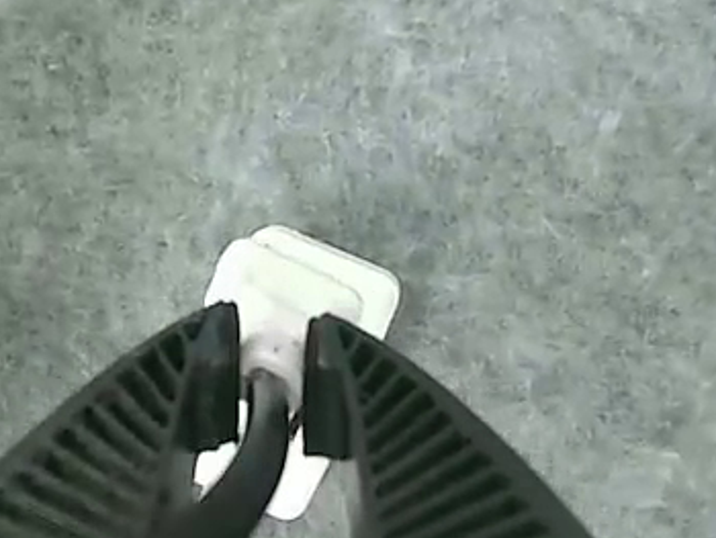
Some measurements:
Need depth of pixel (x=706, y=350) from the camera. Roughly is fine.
18cm
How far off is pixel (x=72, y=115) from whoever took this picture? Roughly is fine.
19cm
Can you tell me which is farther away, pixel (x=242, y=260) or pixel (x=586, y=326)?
pixel (x=586, y=326)
